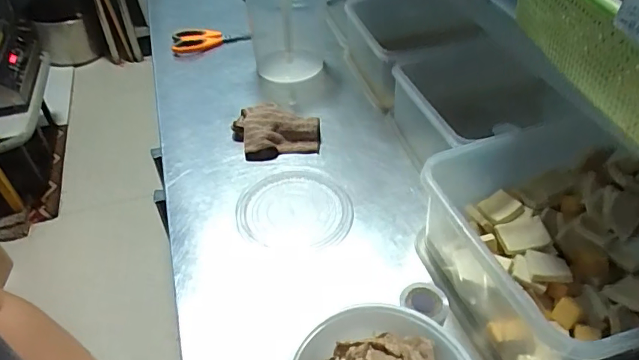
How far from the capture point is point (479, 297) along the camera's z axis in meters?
0.550

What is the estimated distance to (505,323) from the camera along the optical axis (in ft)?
1.690

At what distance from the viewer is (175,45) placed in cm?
103.8

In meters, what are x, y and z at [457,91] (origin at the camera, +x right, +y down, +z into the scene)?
(0.250, -0.161, 0.900)

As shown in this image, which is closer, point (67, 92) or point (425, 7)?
point (425, 7)

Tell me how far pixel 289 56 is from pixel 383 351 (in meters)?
0.631

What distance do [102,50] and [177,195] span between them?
80.22 inches

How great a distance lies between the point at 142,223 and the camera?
1.784m

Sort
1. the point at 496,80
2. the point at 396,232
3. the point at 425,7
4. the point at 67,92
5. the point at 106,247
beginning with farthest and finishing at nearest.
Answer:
1. the point at 67,92
2. the point at 106,247
3. the point at 425,7
4. the point at 496,80
5. the point at 396,232

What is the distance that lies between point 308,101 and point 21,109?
48.69 inches

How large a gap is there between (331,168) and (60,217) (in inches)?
55.40

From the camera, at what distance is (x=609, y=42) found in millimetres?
422

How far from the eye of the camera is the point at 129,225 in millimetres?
1777

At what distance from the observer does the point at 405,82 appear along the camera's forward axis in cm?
73.0

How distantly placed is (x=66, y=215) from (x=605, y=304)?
5.790 ft

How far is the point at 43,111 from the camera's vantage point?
2003mm

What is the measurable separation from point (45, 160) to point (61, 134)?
9.42 inches

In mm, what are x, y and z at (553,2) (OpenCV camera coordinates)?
(234, -179, 509)

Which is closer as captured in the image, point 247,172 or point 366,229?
point 366,229

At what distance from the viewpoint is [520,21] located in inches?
20.95

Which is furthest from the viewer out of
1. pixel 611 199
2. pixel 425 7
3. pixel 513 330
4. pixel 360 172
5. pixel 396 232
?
pixel 425 7

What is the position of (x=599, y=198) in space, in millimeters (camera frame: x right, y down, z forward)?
(335, 22, 604)

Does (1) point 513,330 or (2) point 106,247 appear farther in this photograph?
(2) point 106,247
